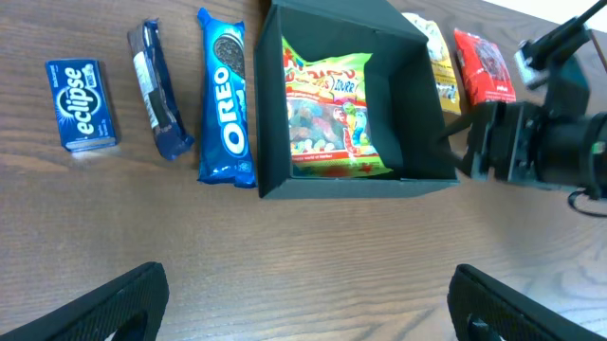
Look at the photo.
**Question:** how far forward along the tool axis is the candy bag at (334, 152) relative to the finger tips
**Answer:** 24.5 centimetres

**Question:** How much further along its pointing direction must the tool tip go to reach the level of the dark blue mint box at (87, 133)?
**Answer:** 17.1 centimetres

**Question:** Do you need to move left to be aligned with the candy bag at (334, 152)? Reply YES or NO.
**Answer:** NO

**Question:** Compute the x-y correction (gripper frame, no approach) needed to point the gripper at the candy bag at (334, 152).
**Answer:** 3.2 centimetres right; 6.1 centimetres down

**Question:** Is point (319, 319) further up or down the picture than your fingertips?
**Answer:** down

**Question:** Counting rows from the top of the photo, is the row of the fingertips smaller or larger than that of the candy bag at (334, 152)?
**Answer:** larger

